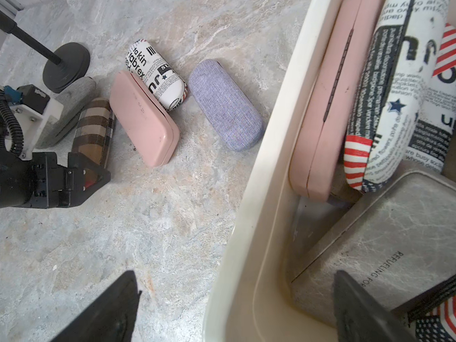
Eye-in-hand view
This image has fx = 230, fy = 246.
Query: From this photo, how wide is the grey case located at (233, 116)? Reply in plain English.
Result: Roughly 62 millimeters.
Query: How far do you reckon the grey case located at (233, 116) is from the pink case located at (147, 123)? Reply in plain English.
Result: It's about 132 millimeters.
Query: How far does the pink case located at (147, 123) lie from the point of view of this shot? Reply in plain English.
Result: Depth: 345 millimeters.
